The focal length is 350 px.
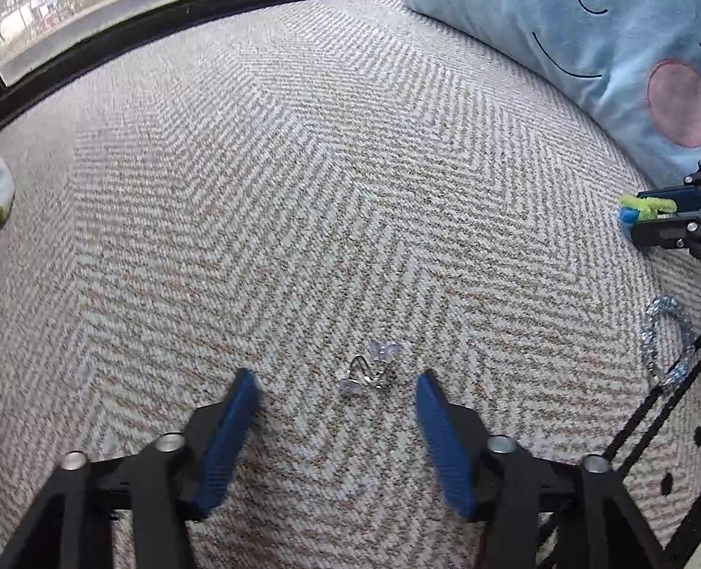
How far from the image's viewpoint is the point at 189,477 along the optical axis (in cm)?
6.4

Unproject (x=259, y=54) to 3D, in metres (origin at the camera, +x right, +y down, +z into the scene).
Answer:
(-0.077, -0.205, 0.250)

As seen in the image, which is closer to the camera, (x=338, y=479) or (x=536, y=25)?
(x=338, y=479)

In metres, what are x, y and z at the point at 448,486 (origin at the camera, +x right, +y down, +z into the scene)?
(0.026, 0.052, 0.075)

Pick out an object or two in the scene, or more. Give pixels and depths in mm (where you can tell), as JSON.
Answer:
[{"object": "clear blue bead bracelet", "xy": [667, 340]}, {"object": "fuzzy ring", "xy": [638, 209]}, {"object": "herringbone mat", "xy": [279, 178], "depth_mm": 173}]

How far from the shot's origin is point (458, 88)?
0.23 metres

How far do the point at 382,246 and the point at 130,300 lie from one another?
0.12m

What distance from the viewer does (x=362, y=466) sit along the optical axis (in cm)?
11.2

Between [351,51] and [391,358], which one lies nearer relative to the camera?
[391,358]

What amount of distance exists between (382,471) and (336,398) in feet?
0.11

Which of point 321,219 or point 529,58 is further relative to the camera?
point 529,58

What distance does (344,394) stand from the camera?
125 millimetres

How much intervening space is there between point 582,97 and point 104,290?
15.14 inches

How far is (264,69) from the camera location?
23.3 cm

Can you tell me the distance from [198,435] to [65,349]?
10.5cm

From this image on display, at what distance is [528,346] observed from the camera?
5.41 inches

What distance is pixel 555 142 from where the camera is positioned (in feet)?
0.70

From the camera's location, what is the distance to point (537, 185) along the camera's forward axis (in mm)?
187
